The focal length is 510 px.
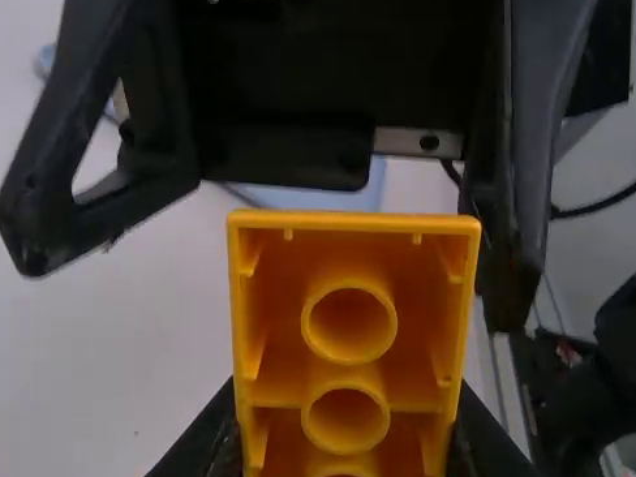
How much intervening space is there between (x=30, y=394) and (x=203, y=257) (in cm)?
17.2

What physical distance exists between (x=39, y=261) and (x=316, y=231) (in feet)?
0.176

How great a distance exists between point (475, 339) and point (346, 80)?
0.449 meters

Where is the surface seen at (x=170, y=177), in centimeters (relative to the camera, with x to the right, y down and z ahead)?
(-3.9, -1.6, 13.6)

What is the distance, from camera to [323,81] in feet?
0.463

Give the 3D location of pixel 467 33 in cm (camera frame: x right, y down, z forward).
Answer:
(3.8, -5.2, 12.6)

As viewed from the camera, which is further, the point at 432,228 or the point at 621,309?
the point at 621,309

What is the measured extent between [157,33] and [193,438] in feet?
0.310

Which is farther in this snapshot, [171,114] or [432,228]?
[171,114]

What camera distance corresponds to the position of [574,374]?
0.424 meters

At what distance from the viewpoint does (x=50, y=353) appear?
0.305 meters

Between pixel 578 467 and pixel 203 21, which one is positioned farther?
pixel 578 467

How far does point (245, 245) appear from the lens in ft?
0.232

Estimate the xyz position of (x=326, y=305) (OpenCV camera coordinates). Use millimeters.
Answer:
(1, 10, 80)

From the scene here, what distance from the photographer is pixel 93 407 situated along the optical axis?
0.299 meters

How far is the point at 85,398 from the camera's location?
30.0 cm

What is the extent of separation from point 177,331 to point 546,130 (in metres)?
0.323

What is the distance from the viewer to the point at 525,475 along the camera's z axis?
2.43 inches

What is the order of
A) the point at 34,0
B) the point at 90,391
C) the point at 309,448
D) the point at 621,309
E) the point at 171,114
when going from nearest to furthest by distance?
the point at 309,448
the point at 171,114
the point at 90,391
the point at 621,309
the point at 34,0

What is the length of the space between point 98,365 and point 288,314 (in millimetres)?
278

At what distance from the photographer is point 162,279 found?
0.389 metres

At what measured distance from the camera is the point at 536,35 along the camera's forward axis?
0.315ft

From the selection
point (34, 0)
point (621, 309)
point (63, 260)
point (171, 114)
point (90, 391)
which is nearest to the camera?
point (63, 260)
